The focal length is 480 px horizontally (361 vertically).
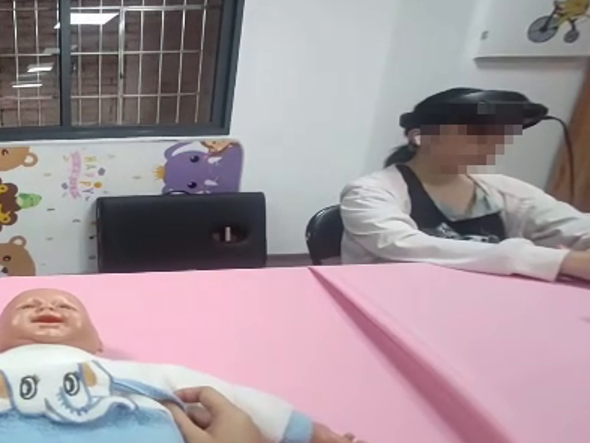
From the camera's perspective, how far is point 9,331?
1.317ft

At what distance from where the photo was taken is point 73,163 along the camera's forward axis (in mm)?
2219

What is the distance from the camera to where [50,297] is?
17.87 inches

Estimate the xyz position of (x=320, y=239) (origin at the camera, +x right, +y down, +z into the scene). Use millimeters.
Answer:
(65, 68, 1585)

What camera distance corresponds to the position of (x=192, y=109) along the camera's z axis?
8.939 feet

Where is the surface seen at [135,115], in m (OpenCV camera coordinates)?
(-0.748, -0.779, 2.633)

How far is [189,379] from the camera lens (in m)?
0.445

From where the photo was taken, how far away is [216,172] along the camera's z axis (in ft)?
8.948

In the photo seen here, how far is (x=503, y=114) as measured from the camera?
1.442 metres

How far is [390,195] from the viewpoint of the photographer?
1.447m

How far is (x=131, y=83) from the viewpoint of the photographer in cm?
258.4
